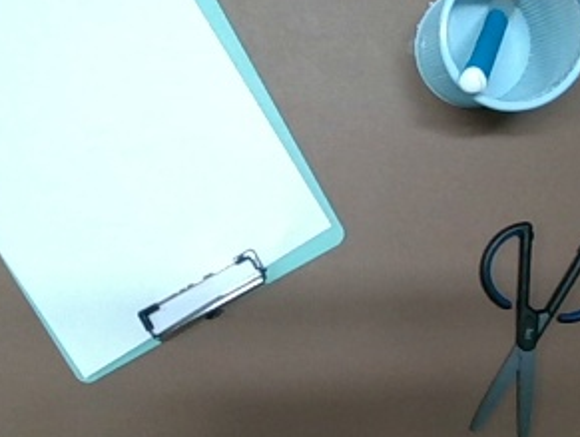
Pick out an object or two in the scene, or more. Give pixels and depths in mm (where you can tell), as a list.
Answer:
- light-blue mesh cup (545, 70)
- blue marker (485, 42): 459 mm

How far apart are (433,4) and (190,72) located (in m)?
0.170

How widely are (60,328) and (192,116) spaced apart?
0.588 ft

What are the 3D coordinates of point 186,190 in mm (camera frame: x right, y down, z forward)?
(-72, -19, 548)

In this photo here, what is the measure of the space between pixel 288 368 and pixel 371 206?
133mm

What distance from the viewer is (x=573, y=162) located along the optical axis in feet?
1.802

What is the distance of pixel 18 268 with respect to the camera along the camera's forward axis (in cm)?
55.4

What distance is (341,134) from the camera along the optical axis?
54.8 cm

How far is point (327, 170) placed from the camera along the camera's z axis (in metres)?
0.550

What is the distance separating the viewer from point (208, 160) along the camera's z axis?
547 millimetres

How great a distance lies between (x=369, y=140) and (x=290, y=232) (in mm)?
86

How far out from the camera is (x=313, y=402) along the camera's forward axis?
0.564m

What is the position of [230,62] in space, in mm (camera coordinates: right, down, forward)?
(-41, -106, 542)

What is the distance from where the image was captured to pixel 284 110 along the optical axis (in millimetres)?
547

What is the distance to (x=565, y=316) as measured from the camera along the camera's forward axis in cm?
55.5
